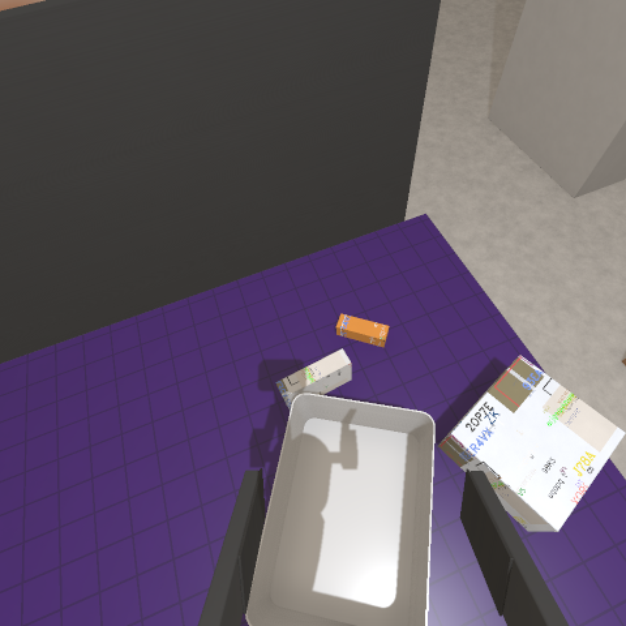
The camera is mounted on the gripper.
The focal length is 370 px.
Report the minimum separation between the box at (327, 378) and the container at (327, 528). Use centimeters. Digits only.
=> 2.1
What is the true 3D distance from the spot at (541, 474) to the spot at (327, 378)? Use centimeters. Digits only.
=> 27.8
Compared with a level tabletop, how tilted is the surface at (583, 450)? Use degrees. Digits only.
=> 0
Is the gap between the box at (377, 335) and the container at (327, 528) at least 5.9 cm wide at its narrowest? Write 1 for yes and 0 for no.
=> 1
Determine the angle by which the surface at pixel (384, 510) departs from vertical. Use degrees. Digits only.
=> 90
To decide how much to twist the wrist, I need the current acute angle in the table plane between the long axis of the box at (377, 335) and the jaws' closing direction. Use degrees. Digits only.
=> 18
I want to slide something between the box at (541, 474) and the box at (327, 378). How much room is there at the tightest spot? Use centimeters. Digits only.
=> 15.3
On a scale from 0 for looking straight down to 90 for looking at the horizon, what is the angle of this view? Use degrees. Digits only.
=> 30
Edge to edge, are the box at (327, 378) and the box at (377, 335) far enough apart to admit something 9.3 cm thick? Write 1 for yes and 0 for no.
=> 0
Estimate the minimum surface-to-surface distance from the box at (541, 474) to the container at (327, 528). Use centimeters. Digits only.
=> 2.4
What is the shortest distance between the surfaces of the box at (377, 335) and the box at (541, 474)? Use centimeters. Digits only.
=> 15.4
